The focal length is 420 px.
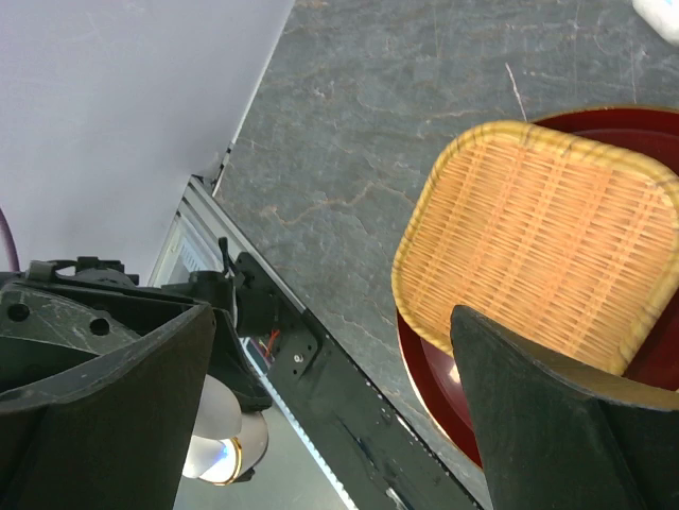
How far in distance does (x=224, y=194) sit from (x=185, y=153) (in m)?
0.113

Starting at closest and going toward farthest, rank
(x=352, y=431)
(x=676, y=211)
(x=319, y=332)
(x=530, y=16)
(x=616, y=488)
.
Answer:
(x=616, y=488) → (x=676, y=211) → (x=530, y=16) → (x=352, y=431) → (x=319, y=332)

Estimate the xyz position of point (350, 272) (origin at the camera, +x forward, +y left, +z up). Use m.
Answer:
(0.477, -0.015, -0.019)

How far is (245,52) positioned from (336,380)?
0.518 m

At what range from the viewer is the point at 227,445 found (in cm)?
14.7

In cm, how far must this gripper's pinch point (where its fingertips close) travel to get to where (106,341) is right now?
10.5

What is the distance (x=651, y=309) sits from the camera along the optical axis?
271 millimetres

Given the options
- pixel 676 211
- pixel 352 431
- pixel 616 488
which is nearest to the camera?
pixel 616 488

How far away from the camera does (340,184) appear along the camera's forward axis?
1.634 feet

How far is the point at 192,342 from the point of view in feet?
0.415

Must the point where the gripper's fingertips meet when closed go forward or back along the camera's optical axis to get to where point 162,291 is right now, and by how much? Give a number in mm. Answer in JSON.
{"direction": "forward", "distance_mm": 78}

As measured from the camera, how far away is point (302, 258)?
1.739ft

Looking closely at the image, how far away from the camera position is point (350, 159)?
489 mm

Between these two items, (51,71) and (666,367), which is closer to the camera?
(666,367)

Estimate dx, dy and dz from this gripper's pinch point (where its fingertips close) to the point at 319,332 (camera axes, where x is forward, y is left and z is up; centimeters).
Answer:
(35.1, 1.9, -7.1)

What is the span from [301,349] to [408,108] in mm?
302

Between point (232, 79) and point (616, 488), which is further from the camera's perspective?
point (232, 79)

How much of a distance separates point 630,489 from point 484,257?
310 mm

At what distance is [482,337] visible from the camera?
0.118 metres

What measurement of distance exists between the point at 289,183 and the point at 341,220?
110mm

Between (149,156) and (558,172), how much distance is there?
589mm

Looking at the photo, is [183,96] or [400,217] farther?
[183,96]

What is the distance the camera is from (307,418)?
0.499 meters

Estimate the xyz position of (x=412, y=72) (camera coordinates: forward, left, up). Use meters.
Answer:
(0.441, -0.080, 0.196)

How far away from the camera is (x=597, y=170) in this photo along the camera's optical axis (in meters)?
0.298

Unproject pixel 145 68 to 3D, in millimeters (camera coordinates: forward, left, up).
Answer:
(581, 271, 264)

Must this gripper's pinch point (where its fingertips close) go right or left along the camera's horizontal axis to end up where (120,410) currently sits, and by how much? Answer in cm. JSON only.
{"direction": "left", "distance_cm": 4.3}
